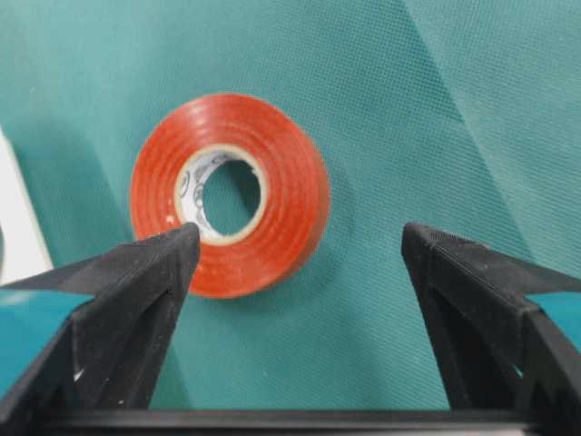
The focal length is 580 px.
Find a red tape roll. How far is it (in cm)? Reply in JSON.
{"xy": [216, 129], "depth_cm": 20.5}
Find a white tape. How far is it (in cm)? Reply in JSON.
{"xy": [24, 258], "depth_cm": 20.1}
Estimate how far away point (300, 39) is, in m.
0.220
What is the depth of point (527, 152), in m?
0.194
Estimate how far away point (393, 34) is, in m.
0.210
